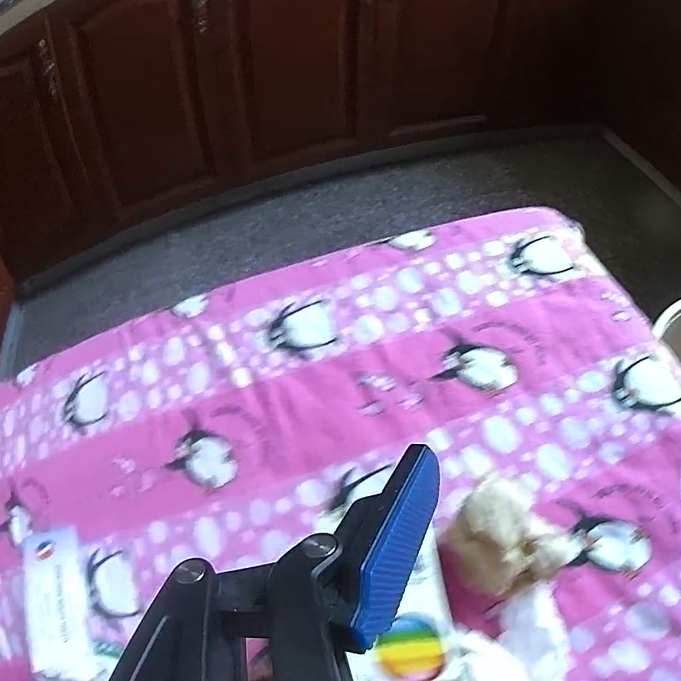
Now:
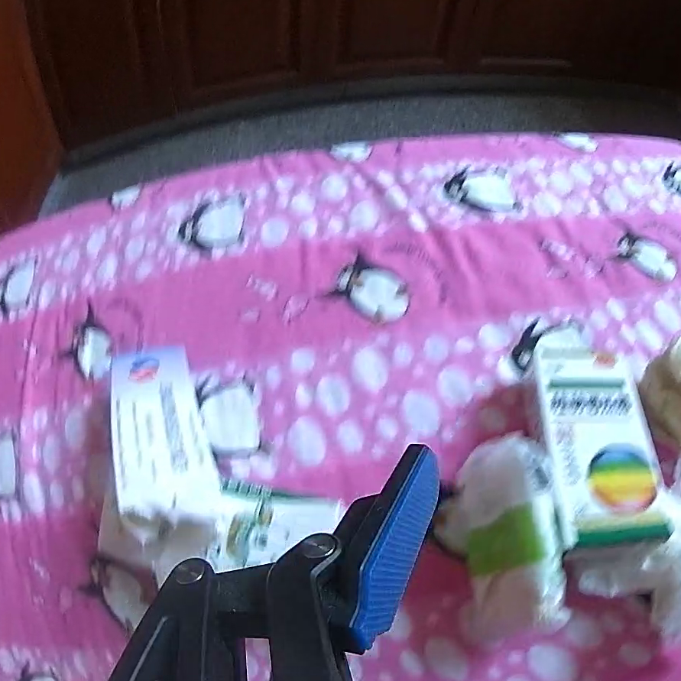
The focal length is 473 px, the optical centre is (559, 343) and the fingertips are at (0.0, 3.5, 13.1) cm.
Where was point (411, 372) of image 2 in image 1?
[241, 537]
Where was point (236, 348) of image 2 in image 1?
[111, 522]
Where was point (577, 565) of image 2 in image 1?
out of view
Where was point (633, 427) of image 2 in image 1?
[425, 591]
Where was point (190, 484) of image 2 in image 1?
[71, 653]
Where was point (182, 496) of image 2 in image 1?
[65, 662]
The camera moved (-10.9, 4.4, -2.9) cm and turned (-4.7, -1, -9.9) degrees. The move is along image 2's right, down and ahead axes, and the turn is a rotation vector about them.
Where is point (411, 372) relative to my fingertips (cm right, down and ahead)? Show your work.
Same point in image 1: (241, 537)
Lens distortion: too large to triangulate
Estimated depth ≈ 24.0 cm
Right of the camera ≈ -7.8 cm
Down from the camera ≈ 1.5 cm
Offset = (right, down, depth) - fingertips = (-7.8, 1.5, 24.0) - (0.0, 3.5, 13.1) = (-7.8, -2.0, 10.9) cm
Would the fingertips close on that exact spot? no
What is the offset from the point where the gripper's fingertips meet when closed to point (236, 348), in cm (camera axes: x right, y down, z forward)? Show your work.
Same point in image 1: (111, 522)
Lens distortion: too large to triangulate
Estimated depth ≈ 21.2 cm
Right of the camera ≈ -17.5 cm
Down from the camera ≈ 0.2 cm
Offset = (right, down, depth) - fingertips = (-17.5, 0.2, 21.2) - (0.0, 3.5, 13.1) = (-17.5, -3.3, 8.1) cm
Would the fingertips close on that exact spot? no
